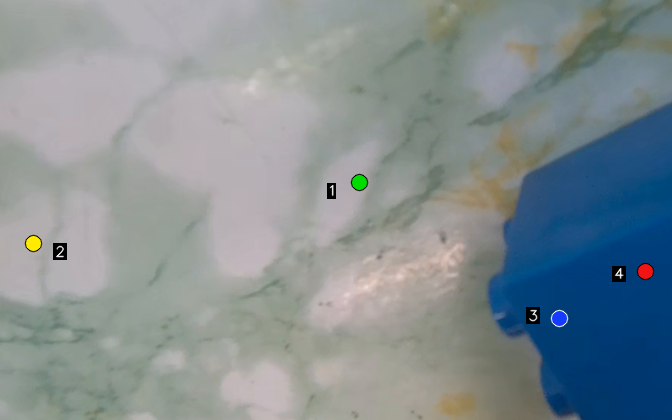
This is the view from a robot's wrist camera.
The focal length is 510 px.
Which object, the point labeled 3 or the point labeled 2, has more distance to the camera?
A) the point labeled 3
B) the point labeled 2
B
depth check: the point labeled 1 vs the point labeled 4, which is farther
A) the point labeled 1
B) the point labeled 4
A
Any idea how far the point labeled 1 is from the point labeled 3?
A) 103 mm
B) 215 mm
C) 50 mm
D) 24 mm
C
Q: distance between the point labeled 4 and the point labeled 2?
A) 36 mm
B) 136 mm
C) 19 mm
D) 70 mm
B
